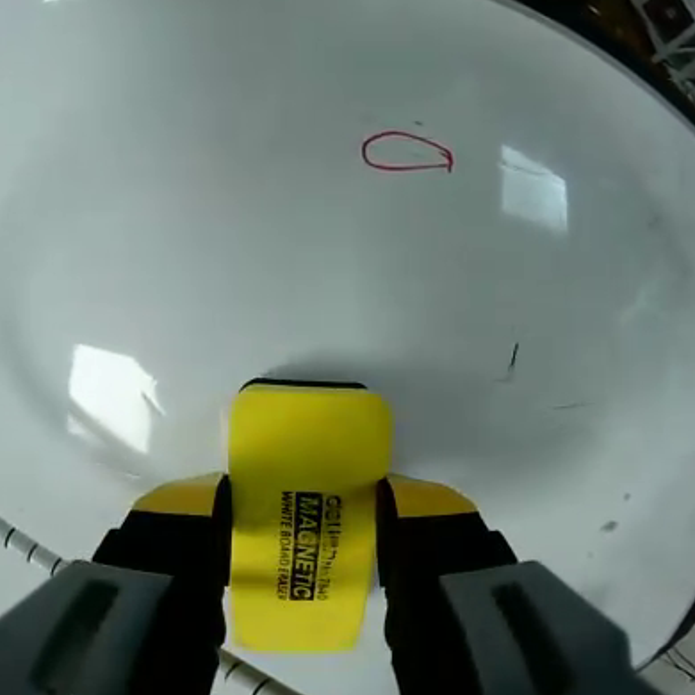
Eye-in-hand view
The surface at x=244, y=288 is 0 centimetres above the table.
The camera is 14 centimetres above the table.
